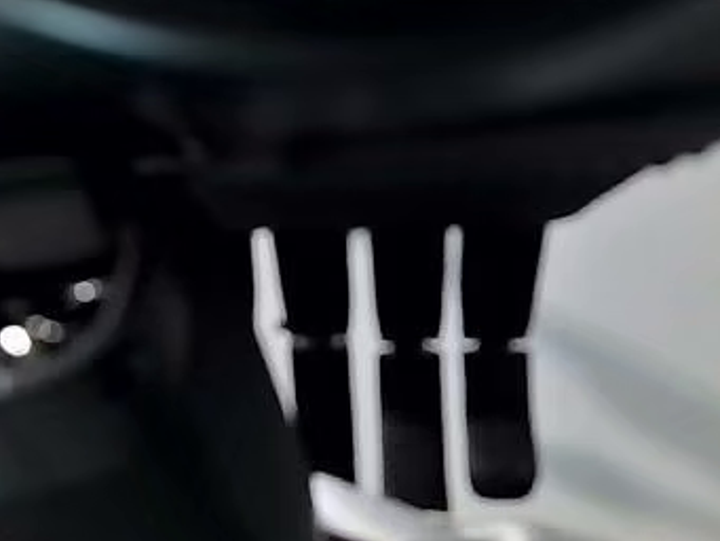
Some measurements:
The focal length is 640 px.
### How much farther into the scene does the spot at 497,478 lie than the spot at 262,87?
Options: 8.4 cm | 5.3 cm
8.4 cm

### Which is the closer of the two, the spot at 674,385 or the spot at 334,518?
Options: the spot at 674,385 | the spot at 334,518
the spot at 334,518

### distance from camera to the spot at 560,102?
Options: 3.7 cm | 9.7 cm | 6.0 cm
6.0 cm

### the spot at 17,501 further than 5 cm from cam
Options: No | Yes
Yes

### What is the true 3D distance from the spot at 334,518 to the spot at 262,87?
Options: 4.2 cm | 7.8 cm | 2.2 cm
7.8 cm

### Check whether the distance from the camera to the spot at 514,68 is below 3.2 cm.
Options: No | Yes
No

